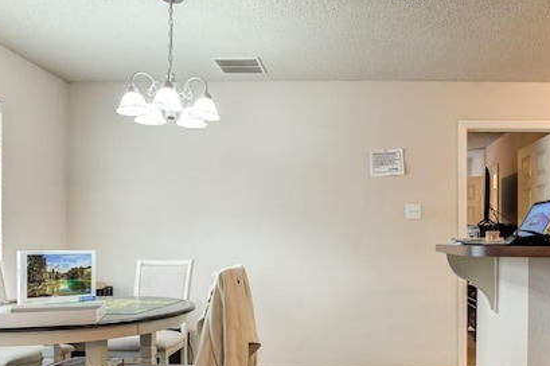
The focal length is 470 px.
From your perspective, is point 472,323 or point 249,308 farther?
point 472,323

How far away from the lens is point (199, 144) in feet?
13.0

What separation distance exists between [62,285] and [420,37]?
8.02 ft

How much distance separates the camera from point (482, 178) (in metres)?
6.23

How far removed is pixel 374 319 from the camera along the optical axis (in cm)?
366

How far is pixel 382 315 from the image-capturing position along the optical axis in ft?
12.0

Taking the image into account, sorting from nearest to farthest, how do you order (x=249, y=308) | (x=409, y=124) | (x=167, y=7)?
(x=249, y=308), (x=167, y=7), (x=409, y=124)

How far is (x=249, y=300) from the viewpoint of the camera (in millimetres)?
2303

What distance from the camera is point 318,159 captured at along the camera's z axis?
383cm

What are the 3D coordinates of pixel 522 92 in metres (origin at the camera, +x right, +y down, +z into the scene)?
(1.97, -0.72, 3.63)

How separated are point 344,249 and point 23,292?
2.25m

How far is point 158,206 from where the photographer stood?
3.96m

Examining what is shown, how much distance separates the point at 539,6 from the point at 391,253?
6.59 ft

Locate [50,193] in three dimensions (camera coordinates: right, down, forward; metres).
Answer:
(-1.71, 0.09, 3.88)

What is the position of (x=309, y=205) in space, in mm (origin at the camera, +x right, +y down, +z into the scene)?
(290, 182, 3815)

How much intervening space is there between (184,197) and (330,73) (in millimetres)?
1514

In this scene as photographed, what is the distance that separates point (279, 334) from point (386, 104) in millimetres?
2038

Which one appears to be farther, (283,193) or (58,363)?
(283,193)

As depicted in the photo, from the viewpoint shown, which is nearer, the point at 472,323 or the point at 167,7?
the point at 167,7

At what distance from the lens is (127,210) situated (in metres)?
4.00

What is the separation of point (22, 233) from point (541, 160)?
410 cm

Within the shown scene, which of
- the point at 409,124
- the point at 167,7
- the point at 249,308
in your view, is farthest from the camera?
the point at 409,124

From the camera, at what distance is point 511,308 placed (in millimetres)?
1947
